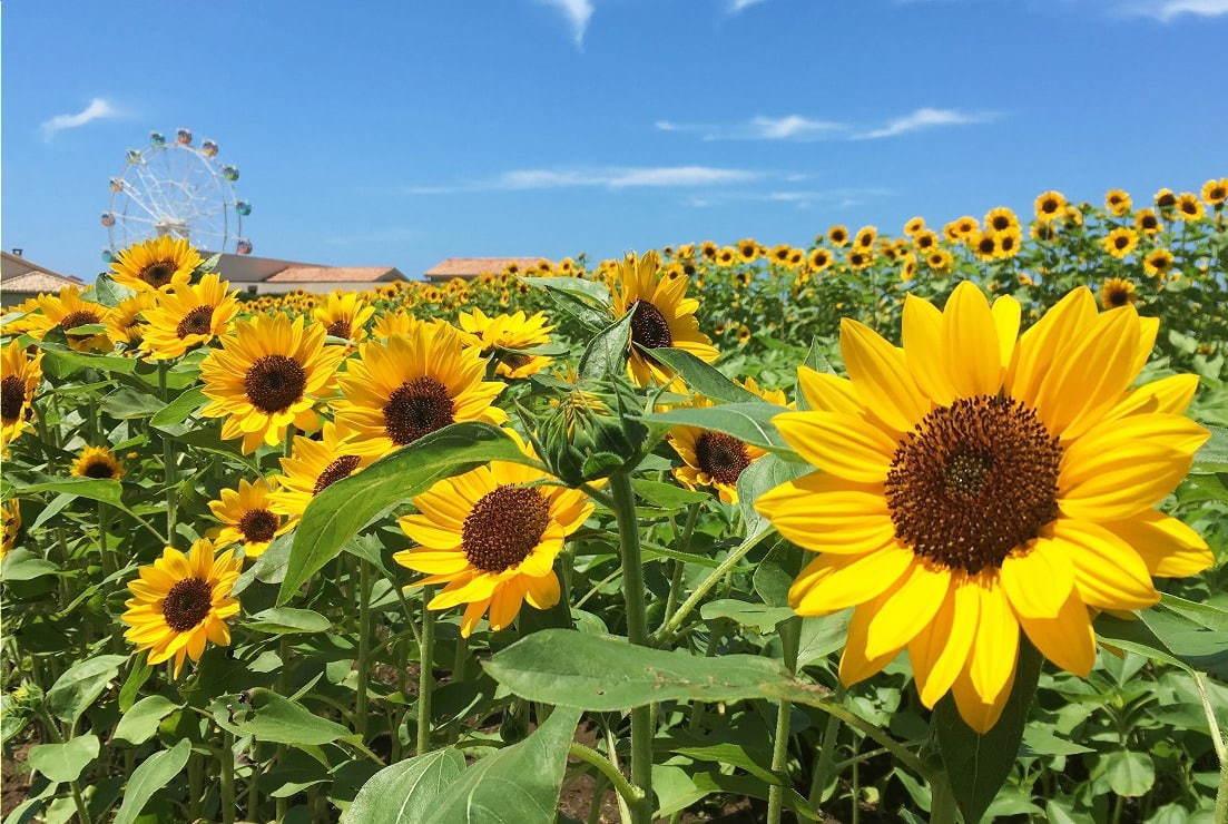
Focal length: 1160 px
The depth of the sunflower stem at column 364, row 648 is seventy-eight centimetres.
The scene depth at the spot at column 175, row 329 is one hundred two centimetres.
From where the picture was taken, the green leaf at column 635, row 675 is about thirty-eight centimetres away.
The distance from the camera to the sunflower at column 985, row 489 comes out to forty-one centimetres.
